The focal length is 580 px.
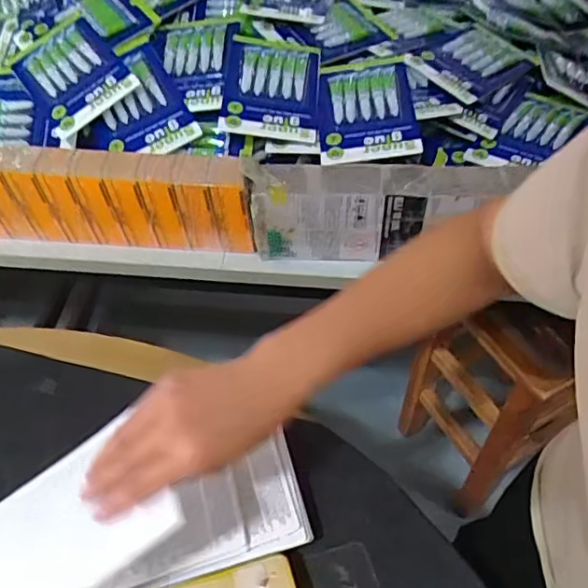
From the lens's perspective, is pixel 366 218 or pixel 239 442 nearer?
pixel 239 442

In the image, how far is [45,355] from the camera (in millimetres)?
647

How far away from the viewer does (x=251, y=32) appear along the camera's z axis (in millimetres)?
768

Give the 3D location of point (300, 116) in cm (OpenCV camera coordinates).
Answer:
(0.7, -21.1, 69.1)

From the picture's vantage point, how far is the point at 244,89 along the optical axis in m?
0.697

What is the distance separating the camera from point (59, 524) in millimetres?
399

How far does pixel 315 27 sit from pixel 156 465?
2.031 feet

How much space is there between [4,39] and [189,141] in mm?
355

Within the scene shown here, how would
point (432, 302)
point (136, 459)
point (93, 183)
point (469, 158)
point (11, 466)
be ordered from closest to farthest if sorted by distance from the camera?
point (136, 459), point (432, 302), point (11, 466), point (93, 183), point (469, 158)

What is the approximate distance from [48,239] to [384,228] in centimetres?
41.1

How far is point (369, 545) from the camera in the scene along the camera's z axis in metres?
0.506

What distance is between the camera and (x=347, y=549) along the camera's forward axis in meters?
0.503

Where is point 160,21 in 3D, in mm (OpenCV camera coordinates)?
(-180, -366, 784)

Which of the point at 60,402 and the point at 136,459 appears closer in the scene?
the point at 136,459

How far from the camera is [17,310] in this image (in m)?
1.541

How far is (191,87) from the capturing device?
2.334 feet

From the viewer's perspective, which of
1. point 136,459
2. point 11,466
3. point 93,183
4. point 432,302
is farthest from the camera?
point 93,183

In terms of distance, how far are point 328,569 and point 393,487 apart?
0.313ft

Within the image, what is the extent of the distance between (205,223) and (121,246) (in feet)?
0.402

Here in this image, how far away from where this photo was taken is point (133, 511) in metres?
0.370

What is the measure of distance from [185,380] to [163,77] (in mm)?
468

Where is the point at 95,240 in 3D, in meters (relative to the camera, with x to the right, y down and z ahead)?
(-0.243, -0.066, 0.713)

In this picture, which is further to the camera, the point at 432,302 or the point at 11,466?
the point at 11,466
